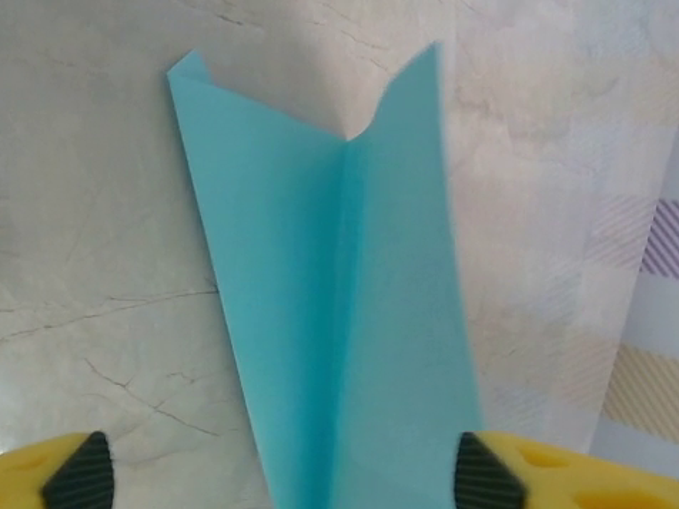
right of the claw: the paper at (328, 227)? (yes/no) Answer: Yes.
What forward advance puts the fingertips level with the paper at (328, 227) in cm? Answer: 11.5
